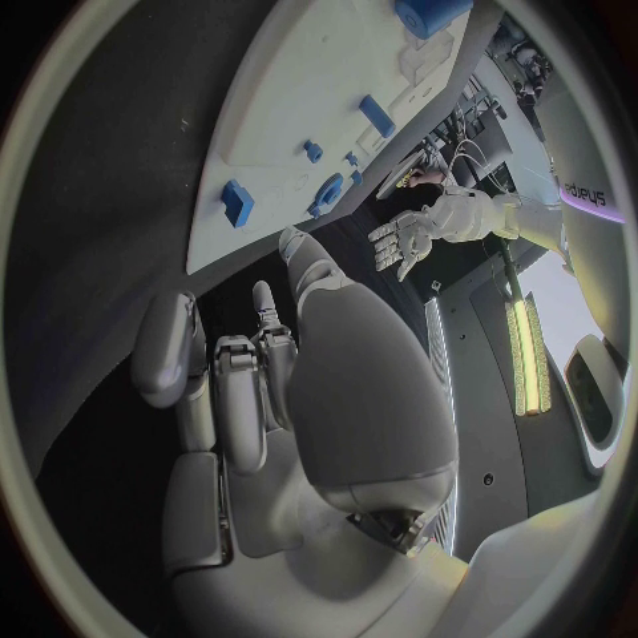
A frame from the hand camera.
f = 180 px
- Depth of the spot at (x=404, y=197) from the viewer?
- 204.7 cm
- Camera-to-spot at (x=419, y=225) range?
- 36.0 cm
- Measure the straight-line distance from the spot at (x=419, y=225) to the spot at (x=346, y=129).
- 29.9 cm
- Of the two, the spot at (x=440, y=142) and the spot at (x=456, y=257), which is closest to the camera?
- the spot at (x=440, y=142)
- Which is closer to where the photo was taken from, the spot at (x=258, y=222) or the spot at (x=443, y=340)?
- the spot at (x=258, y=222)
